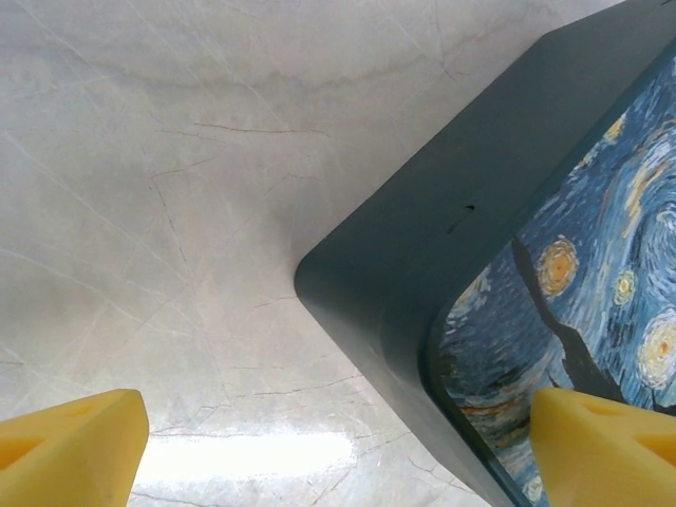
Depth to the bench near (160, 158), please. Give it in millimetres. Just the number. 122
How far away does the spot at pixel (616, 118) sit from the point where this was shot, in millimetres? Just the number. 92
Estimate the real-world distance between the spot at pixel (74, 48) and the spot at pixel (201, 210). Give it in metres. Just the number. 0.054
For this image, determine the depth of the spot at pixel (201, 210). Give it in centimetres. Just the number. 12.9
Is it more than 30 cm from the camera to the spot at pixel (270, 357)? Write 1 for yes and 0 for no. 0
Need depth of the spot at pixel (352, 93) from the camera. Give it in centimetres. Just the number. 14.6
